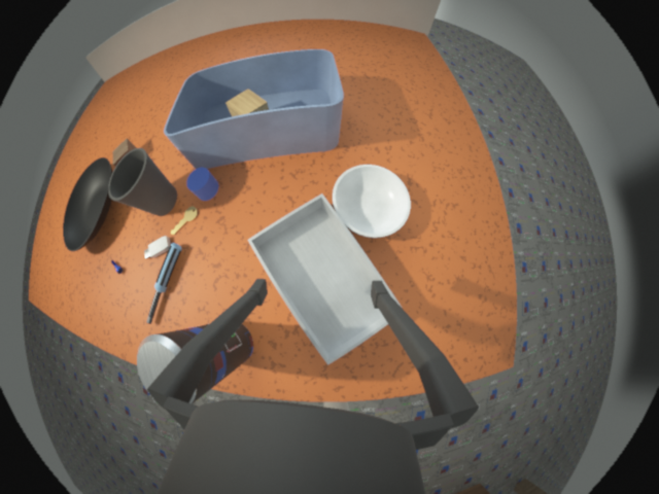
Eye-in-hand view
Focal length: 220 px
Of the screwdriver at (164, 277) and the can at (173, 342), the one farther from the camera is the screwdriver.
Going straight from the bowl at (371, 201) to the key at (187, 217) covers 24.0 centimeters.
Seen from the camera, the block at (246, 104) lies at a depth of 23.1 centimeters.
From the viewpoint of this photo, the tray at (321, 277) is 24.3 centimeters away.
